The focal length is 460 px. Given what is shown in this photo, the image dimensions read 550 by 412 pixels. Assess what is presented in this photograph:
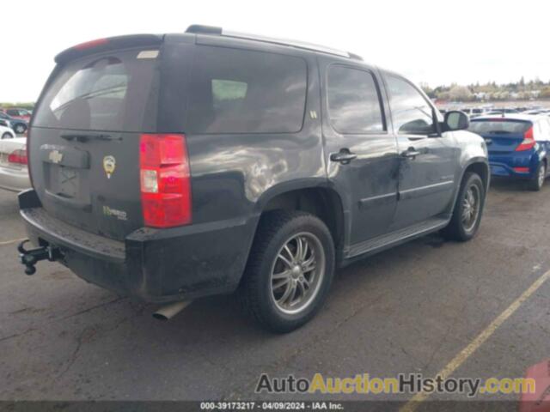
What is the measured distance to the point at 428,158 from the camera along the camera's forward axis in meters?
4.42

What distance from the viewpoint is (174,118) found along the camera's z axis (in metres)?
2.50

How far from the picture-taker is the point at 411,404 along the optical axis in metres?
2.51

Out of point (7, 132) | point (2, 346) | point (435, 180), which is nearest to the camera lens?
point (2, 346)

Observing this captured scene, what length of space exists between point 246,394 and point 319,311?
1.10 m

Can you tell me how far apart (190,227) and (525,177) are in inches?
329

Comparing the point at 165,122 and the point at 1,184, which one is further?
the point at 1,184

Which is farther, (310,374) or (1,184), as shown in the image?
(1,184)

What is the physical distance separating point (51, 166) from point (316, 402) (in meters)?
2.31

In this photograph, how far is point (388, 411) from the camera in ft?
8.04

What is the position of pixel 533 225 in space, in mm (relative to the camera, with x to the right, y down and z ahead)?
(3565, 267, 6301)

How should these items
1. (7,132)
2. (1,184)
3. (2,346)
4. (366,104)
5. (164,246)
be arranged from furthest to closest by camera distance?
(7,132)
(1,184)
(366,104)
(2,346)
(164,246)

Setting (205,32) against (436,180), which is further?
(436,180)

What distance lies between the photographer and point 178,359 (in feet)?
9.59

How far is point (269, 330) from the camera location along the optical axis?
3139 millimetres

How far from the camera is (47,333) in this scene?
127 inches

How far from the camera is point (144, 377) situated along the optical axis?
272 cm

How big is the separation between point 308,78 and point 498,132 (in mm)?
7269

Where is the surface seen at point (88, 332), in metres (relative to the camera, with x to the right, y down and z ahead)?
(-1.32, 0.90, 3.24)

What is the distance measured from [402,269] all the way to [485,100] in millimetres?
66371

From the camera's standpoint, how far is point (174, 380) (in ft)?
8.82

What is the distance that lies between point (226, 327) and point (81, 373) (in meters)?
1.00

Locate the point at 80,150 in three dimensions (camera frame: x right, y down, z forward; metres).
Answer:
(-1.20, -0.34, 2.81)
